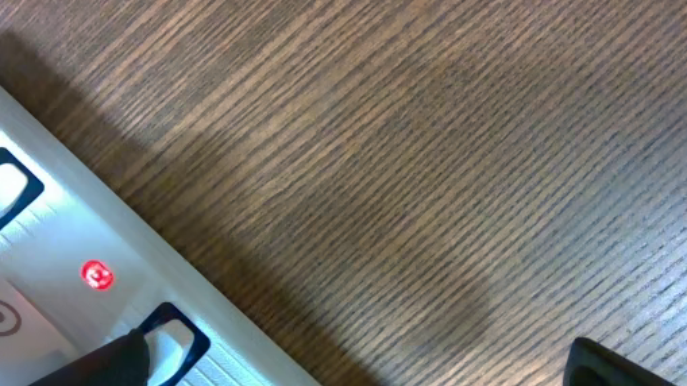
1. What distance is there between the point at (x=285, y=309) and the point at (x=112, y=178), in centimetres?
6.0
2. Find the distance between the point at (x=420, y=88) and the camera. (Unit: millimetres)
112
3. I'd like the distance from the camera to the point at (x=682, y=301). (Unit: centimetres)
10.8
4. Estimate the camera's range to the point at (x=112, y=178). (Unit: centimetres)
12.2
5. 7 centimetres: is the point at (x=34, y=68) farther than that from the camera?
yes
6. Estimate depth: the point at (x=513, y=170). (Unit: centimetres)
11.1
